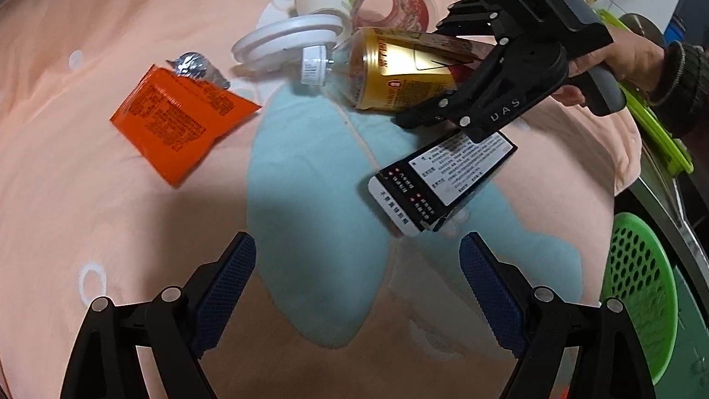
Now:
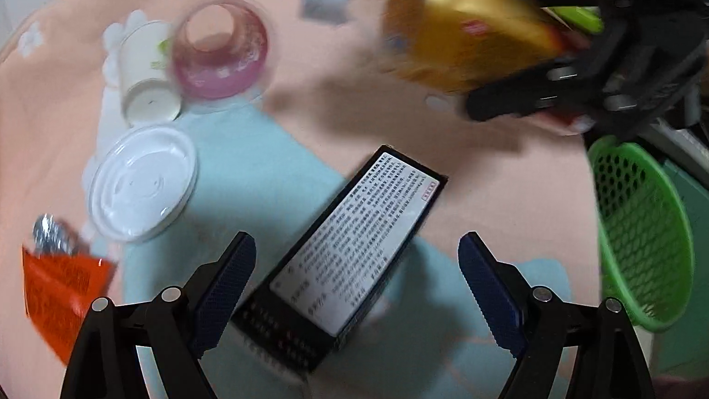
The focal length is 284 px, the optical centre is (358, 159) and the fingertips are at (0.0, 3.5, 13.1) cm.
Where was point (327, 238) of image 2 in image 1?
[447, 149]
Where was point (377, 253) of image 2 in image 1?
[476, 168]
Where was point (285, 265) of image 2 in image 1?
[420, 153]
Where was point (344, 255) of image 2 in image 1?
[457, 162]
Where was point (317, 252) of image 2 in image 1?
[441, 154]
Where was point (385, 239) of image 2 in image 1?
[480, 162]
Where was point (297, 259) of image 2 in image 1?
[428, 154]
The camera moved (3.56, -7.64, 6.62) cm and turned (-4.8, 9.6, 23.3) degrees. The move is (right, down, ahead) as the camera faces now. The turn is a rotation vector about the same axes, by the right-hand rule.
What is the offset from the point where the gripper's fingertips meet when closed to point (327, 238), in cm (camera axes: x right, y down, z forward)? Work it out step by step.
Same point in image 1: (447, 149)
Lens distortion: small
Without the rotation = (447, 149) rotated by (4.8, -9.6, -23.3) degrees = (383, 102)
Shift in y = 102 − 238 = -136 px
Pixels from centre = 102 − 159 = -57 px
Depth = (focal length × move down − pixels from centre × move ahead) / shift = (284 × (-7.64) − (-57) × 6.62) / (-136) = (-2169.76 − (-377.34)) / (-136) = -1792.42 / (-136) = 13.2 cm
Right of the camera = (x − centre x) × depth / focal length = (327 − 358) × 13.2 / 284 = -1.4 cm
Down from the camera = (y − centre y) × depth / focal length = (238 − 159) × 13.2 / 284 = 3.7 cm
From the fingertips = (right, down, depth) − fingertips = (-1.4, 3.7, 13.2) − (0.0, 3.5, 13.1) = (-1.4, 0.2, 0.1) cm
Would the fingertips close on that exact spot? yes
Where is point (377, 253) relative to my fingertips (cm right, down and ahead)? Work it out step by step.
Same point in image 1: (476, 168)
Lens distortion: small
Without the rotation = (476, 168) rotated by (4.8, -9.6, -23.3) degrees = (415, 109)
Shift in y = 109 − 253 = -144 px
Pixels from centre = 109 − 159 = -50 px
Depth = (focal length × move down − pixels from centre × move ahead) / shift = (284 × (-7.64) − (-50) × 6.62) / (-144) = (-2169.76 − (-331)) / (-144) = -1838.76 / (-144) = 12.8 cm
Right of the camera ≈ 0.9 cm
Down from the camera ≈ 4.4 cm
From the fingertips = (right, down, depth) − fingertips = (0.9, 4.4, 12.8) − (0.0, 3.5, 13.1) = (0.9, 0.9, -0.3) cm
Would the fingertips close on that exact spot? yes
